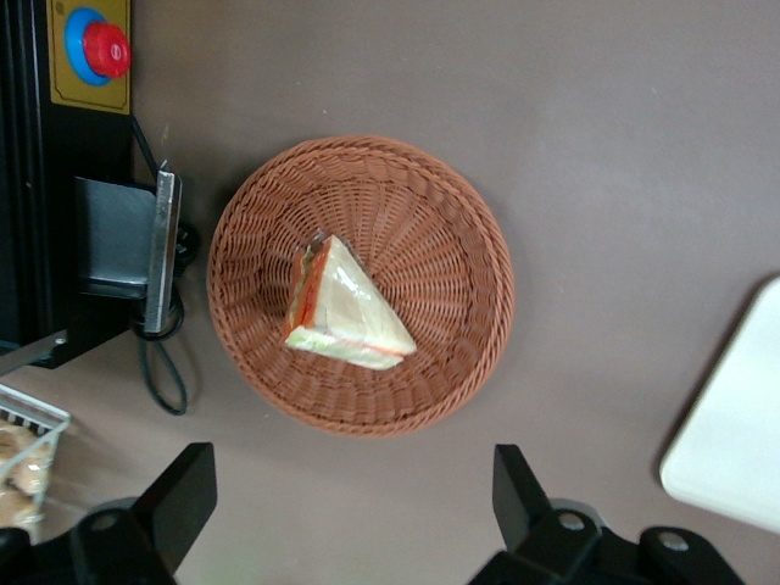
In the wrist cam, what up/down offset separates the end effector's pointing axis from the round reddish-brown wicker basket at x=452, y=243?
A. 6 cm down B. 6 cm up
B
What's the camera's distance to the sandwich?
A. 40 cm B. 26 cm
A
Is the gripper's aim off the sandwich by no more than 1 cm?
A. Yes B. No
B
After going 67 cm forward, am I still short of the round reddish-brown wicker basket?
A. Yes B. No
B
Is the round reddish-brown wicker basket positioned to the left or right of the gripper in this frame?
A. right B. left
A
